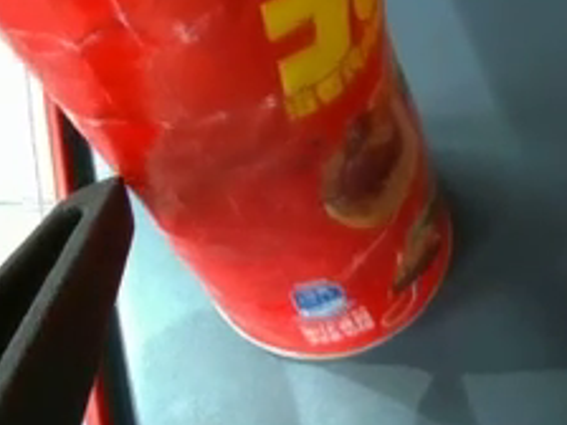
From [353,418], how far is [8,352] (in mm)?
128

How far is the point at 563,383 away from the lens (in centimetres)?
19.8

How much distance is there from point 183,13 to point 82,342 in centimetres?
4.3

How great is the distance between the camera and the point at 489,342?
0.207 metres

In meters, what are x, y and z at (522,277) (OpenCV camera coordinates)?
(0.063, 0.017, 0.212)

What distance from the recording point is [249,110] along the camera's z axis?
11.8 cm

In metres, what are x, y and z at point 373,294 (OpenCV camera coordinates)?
(0.020, 0.018, 0.183)

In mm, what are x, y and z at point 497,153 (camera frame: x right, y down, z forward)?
(61, -17, 230)

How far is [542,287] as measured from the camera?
0.687 ft

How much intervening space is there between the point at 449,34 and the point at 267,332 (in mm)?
113

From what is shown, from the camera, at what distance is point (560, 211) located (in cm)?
21.7

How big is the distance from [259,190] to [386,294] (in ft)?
0.204

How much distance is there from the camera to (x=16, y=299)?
10.3 centimetres

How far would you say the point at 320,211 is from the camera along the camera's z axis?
0.478ft

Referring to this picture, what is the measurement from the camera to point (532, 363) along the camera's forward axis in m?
0.202

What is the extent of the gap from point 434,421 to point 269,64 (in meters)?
0.122

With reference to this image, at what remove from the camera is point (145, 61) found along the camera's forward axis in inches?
4.18
